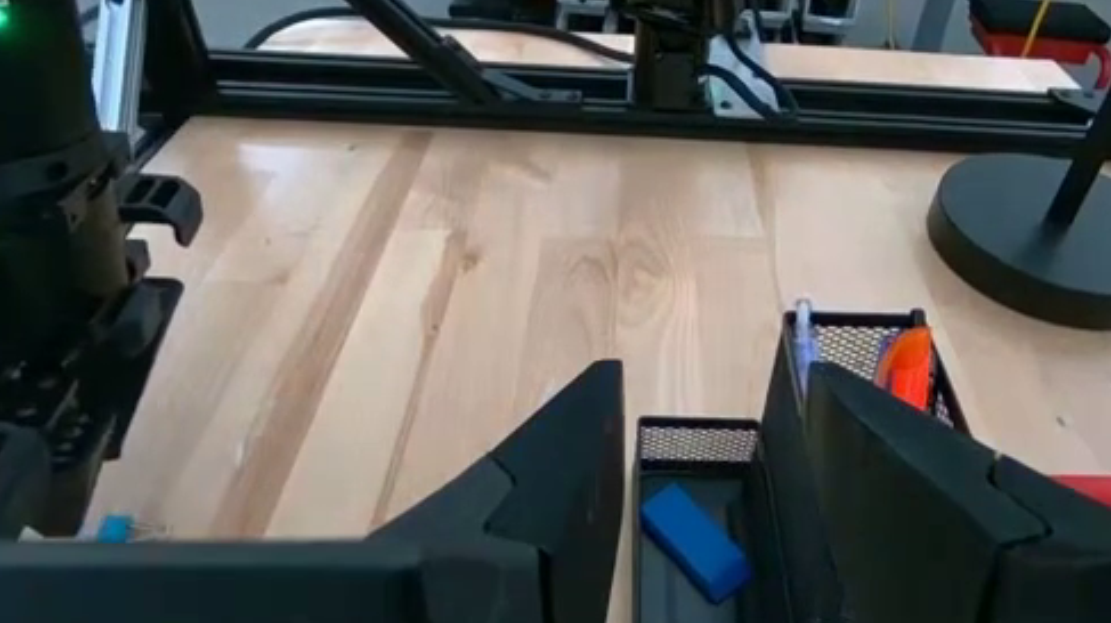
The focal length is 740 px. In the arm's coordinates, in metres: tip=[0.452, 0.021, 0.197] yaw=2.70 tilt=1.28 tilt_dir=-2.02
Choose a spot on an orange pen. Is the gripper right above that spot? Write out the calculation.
Orange pen: pixel (902, 363)
Going straight down, the gripper lands: below the image
Error right in the image ~ 0.078 m
Error up in the image ~ 0.097 m
Image right, in the arm's axes = (cos(yaw), sin(yaw)) = (cos(2.70), sin(2.70)) = (-0.904, 0.427)
Image up, in the arm's axes = (-sin(yaw), cos(yaw)) = (-0.427, -0.904)
Move = error right * image right + error up * image up = 0.078 * (-0.904, 0.427) + 0.097 * (-0.427, -0.904) = (-0.112, -0.054) m
New position = tip + move = (0.452, 0.021) + (-0.112, -0.054) = (0.340, -0.033) m
Length of the move = sqrt((-0.112)**2 + (-0.054)**2) = 0.124 m
Lined up (within 0.02 m)? 0.124 >= 0.02, so no
